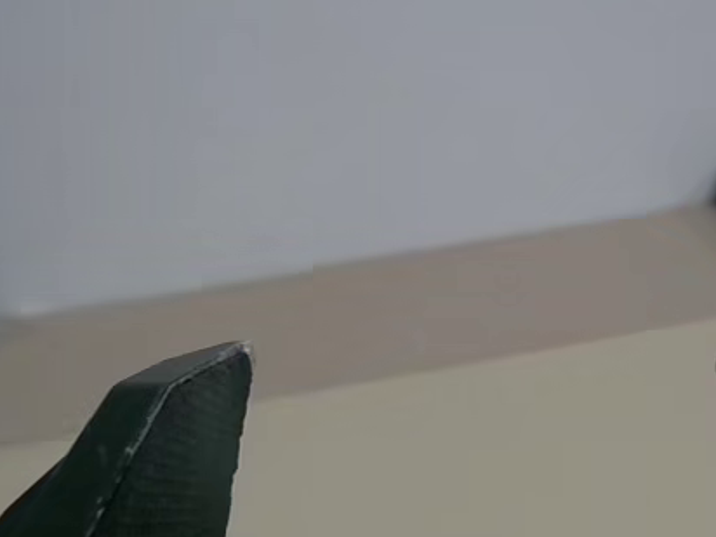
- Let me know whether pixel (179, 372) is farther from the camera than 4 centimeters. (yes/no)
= Yes.
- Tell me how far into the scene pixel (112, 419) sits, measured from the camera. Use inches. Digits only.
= 2.9
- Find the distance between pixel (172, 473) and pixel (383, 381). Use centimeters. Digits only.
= 34.7
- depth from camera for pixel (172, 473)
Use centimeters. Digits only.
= 7.4
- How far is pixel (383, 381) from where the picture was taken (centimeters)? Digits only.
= 41.6
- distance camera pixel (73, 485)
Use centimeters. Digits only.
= 6.4
